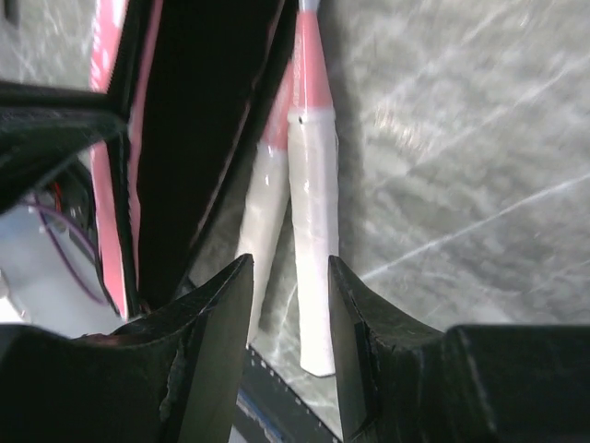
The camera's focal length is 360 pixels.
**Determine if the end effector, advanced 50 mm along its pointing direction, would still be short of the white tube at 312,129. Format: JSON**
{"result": true}

